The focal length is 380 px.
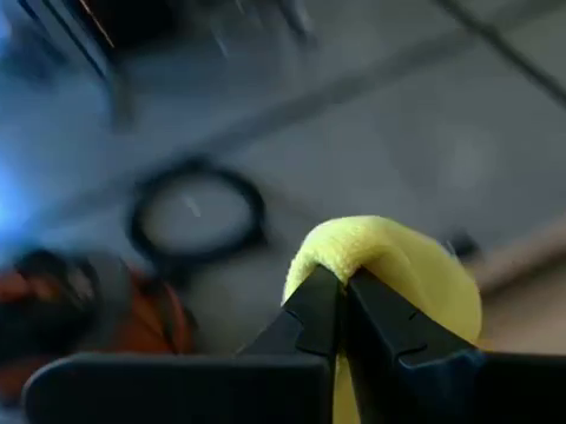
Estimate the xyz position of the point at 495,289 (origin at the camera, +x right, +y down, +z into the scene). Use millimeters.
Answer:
(219, 80, 377)

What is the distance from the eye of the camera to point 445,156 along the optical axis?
1517mm

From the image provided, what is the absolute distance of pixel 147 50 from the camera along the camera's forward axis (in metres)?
2.40

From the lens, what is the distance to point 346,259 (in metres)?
0.10

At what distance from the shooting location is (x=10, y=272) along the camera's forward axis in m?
0.89

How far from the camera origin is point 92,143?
2064 mm

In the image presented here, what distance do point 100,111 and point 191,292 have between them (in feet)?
4.36

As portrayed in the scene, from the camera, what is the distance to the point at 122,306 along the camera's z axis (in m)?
0.98

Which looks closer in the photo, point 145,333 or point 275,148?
point 145,333

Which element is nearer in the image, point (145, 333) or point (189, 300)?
point (145, 333)

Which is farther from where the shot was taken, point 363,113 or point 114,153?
point 114,153

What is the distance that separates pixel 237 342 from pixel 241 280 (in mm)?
224

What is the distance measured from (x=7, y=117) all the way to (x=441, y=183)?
8.123 ft

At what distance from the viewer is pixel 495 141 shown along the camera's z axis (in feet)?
4.91

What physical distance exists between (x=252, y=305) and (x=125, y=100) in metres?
1.49

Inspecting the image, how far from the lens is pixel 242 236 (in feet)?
4.98

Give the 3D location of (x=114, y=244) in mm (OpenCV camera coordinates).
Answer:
(-708, 138, 1656)
